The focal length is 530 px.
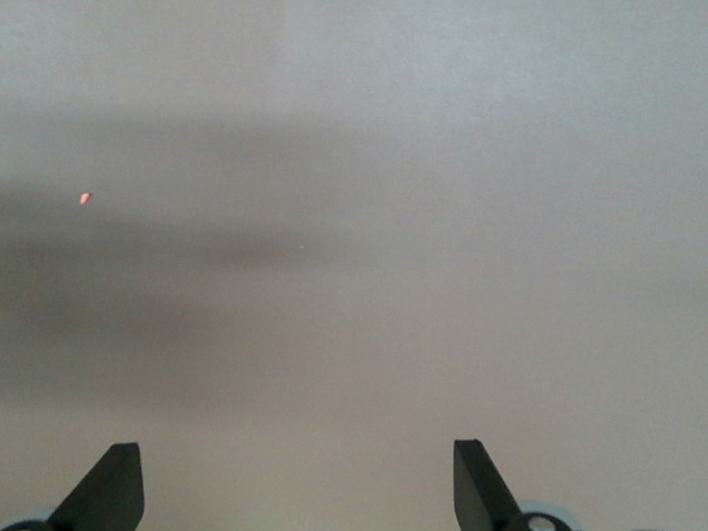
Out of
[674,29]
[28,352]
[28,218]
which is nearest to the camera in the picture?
[674,29]

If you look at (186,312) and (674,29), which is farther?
(186,312)

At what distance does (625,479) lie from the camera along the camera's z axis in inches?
24.33

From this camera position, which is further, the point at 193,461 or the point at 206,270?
the point at 193,461

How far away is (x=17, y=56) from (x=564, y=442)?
2.277 feet

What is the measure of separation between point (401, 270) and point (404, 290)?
2.3cm

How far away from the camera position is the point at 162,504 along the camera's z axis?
642 mm

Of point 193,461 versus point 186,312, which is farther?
point 193,461

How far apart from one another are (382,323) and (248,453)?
0.746ft

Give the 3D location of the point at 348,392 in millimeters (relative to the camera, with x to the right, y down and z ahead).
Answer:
(-6, 140, 589)

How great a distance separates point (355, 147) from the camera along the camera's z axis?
1.663 ft

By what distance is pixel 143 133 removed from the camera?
50.5 cm

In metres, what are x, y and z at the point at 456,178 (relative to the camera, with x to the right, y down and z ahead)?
(0.099, -0.084, 0.514)

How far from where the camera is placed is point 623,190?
20.30 inches

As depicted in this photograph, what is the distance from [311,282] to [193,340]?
5.79 inches

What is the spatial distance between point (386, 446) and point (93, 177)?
430mm

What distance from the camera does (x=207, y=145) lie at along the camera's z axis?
20.01 inches

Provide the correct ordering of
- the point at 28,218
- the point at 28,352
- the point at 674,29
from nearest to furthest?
the point at 674,29 < the point at 28,218 < the point at 28,352

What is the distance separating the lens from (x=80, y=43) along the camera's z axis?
1.573 feet

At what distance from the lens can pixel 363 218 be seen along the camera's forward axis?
20.78 inches

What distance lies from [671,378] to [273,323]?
43.0 cm

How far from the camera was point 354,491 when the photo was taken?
24.85 inches

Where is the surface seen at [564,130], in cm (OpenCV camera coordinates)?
(19.7, -12.6, 49.9)
